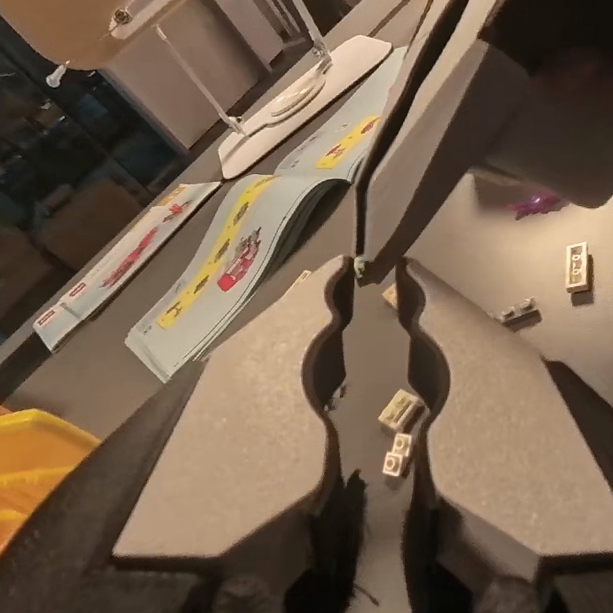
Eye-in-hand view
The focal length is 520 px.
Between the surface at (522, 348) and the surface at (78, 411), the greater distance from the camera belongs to the surface at (78, 411).
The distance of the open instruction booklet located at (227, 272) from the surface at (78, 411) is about 152 millimetres.
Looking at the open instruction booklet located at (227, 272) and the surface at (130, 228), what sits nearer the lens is the open instruction booklet located at (227, 272).
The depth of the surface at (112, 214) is 2870 millimetres.
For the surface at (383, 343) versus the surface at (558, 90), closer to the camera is the surface at (558, 90).
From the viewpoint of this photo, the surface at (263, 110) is 661 millimetres away.
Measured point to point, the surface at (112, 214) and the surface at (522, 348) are 2992 millimetres apart.
